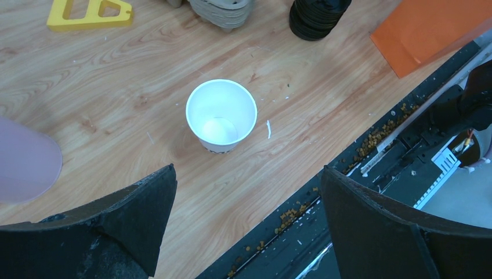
Q: The distance from the gripper fingertips to the white paper cup at x=221, y=104 is what?
[A] 49.8 centimetres [B] 101.0 centimetres [C] 24.5 centimetres [D] 12.1 centimetres
A: C
Q: What distance is the pink cup at x=31, y=161 from the robot's fingertips?
[A] 31.2 centimetres [B] 67.9 centimetres
A: A
